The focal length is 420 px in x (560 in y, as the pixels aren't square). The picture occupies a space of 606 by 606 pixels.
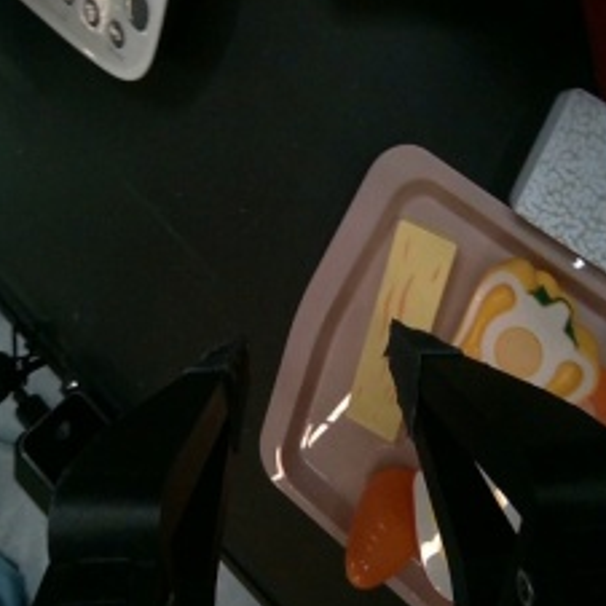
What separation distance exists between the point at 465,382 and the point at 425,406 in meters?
0.025

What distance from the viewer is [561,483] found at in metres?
0.071

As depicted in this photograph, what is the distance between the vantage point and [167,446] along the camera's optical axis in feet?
0.267

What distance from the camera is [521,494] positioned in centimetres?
7.5

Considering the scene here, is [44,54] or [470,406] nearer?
[470,406]

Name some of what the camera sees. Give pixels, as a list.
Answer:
- pink tray (352, 239)
- orange sausage (382, 526)
- egg block (521, 328)

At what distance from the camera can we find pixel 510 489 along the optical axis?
79 millimetres

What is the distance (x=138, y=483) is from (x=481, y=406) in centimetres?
6.9

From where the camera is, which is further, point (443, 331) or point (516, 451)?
point (443, 331)

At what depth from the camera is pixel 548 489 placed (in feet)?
0.233

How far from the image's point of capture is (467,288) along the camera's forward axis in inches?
7.72

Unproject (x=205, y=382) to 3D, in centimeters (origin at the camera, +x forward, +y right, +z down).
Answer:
(10.8, -2.5, 1.5)

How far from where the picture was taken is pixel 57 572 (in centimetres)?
6.9

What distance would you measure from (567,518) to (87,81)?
0.285m

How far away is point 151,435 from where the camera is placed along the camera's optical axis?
85 millimetres

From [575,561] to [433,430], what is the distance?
5.2cm

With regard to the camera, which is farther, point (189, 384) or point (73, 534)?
point (189, 384)

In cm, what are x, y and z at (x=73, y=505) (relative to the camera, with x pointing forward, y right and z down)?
(7.0, -3.9, 2.6)
